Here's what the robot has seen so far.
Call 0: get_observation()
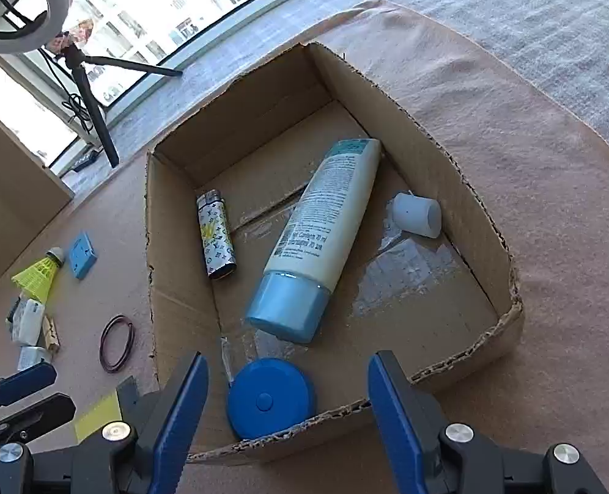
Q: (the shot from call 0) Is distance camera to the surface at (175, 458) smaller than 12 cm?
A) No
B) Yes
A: B
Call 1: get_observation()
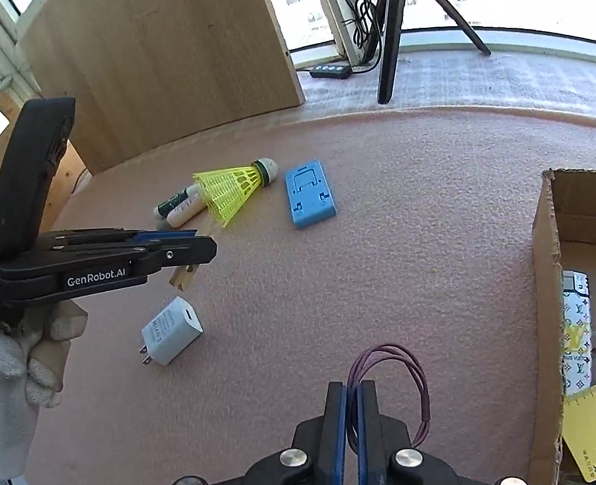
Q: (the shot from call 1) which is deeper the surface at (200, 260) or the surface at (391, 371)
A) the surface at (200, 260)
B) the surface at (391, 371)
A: A
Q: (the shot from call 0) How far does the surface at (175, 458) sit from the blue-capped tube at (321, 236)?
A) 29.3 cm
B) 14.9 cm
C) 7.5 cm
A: B
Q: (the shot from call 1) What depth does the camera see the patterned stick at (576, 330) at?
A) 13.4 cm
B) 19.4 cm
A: A
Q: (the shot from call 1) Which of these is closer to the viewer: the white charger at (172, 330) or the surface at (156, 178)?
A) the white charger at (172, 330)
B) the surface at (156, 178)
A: A
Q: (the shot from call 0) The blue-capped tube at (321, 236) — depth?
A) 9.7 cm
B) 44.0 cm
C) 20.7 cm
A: C
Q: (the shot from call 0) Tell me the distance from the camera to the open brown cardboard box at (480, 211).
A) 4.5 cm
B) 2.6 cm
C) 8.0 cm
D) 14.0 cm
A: D
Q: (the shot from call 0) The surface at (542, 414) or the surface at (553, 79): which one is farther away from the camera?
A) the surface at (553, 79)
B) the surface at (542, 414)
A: A
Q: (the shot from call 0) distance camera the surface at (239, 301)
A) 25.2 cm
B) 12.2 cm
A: A
